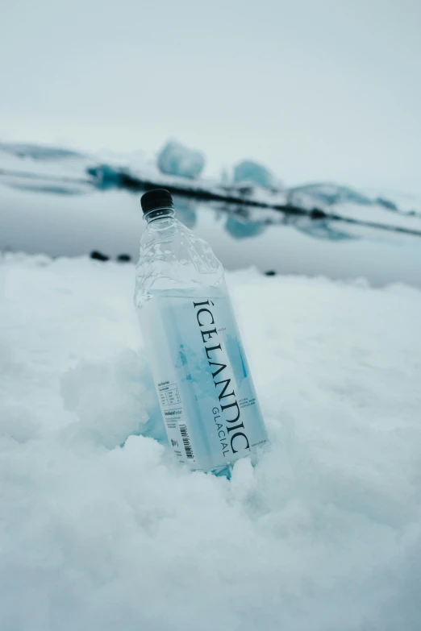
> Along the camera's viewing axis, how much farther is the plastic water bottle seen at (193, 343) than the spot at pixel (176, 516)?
0.060 m.
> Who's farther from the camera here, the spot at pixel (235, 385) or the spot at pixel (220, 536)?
The spot at pixel (235, 385).
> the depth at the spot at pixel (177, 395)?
0.374 m.
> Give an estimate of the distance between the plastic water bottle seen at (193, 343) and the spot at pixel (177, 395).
0.047 m.
